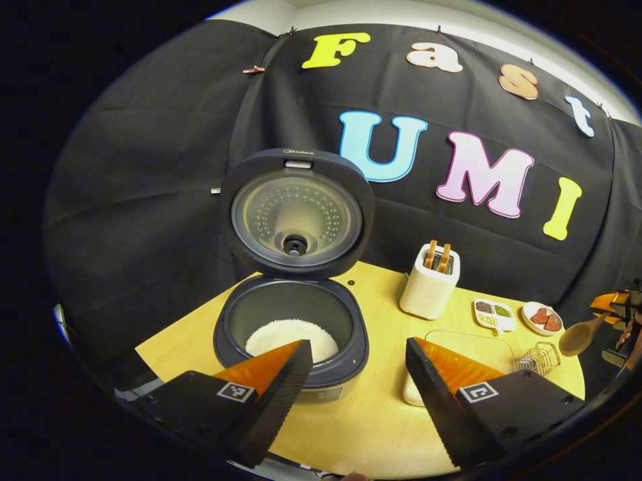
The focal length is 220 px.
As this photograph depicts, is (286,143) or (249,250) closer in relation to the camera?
(249,250)

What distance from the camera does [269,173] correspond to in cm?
26.0

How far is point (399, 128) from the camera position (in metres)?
0.65

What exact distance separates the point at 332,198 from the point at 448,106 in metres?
0.72

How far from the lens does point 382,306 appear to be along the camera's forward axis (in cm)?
55.9

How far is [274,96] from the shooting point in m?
0.77

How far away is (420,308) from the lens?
1.635 ft

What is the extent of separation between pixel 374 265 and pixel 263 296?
0.57 meters

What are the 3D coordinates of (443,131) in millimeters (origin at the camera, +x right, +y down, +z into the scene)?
(422, -463, 593)

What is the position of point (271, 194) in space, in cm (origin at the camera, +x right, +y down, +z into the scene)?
(-7.3, -7.5, 29.8)

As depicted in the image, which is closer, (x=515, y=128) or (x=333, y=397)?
(x=333, y=397)

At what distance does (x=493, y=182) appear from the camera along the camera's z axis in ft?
1.86

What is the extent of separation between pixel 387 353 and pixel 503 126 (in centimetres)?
95.0

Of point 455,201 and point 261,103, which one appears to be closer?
point 455,201

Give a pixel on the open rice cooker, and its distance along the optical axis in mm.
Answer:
(292, 334), 379 mm

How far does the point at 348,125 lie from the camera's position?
72.5 centimetres

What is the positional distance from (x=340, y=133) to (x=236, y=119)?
53.4 cm

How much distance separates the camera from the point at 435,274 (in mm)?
459
